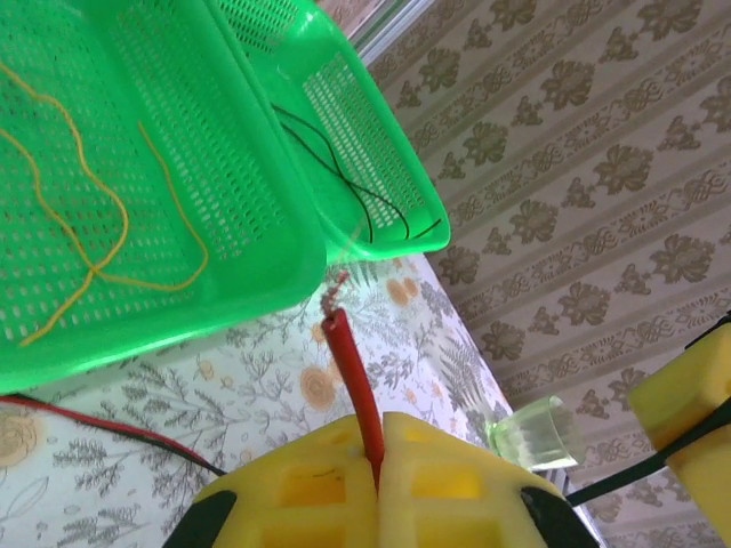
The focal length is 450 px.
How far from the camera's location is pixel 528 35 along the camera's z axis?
0.628 meters

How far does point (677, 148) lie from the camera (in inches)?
22.09

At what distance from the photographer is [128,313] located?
289 mm

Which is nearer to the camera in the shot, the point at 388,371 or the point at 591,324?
the point at 388,371

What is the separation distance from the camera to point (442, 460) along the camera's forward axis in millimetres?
72

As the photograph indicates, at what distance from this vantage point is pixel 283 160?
0.341m

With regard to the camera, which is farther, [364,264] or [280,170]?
[364,264]

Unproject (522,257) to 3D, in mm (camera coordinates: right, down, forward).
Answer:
(234, -26, 678)

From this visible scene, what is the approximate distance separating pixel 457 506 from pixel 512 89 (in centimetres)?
69.2

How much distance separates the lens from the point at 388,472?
0.069m

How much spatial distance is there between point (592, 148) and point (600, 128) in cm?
2.8

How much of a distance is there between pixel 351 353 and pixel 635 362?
68.2 cm

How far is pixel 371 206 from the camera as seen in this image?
1.938ft

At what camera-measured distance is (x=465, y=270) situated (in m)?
0.728

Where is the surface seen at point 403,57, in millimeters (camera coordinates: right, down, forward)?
(56, -356, 726)

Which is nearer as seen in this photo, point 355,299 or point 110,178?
point 110,178

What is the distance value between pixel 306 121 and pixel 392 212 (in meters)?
0.172
